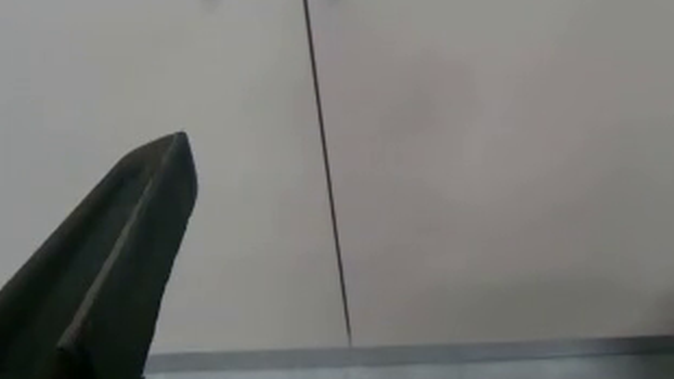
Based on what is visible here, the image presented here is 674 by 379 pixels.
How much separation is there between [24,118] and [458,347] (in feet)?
1.590

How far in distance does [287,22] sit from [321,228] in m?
0.188

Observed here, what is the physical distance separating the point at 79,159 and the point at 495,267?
349 millimetres

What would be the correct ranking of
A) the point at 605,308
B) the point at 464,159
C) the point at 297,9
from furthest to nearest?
the point at 605,308
the point at 464,159
the point at 297,9

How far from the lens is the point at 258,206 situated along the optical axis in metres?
0.568

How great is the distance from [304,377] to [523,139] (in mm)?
405

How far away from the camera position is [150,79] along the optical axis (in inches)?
19.37

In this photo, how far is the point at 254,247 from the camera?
0.601m

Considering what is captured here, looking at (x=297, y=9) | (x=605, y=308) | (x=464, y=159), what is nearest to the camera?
(x=297, y=9)

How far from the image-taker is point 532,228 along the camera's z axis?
0.578m

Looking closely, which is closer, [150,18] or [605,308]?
[150,18]

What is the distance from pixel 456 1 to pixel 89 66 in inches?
9.72

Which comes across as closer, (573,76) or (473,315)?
(573,76)

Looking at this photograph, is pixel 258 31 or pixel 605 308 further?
pixel 605 308

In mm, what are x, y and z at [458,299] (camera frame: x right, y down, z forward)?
(112, 102, 643)

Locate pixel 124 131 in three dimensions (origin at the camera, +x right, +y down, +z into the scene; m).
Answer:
(-0.152, -0.042, 0.523)

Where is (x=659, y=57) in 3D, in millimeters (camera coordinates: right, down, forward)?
(221, -91, 462)

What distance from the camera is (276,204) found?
568 millimetres

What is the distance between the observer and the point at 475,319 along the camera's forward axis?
662mm

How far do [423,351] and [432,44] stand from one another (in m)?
0.414

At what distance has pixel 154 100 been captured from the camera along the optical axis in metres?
0.505

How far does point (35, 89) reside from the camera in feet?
1.649

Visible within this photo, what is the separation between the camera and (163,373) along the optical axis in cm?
81.1
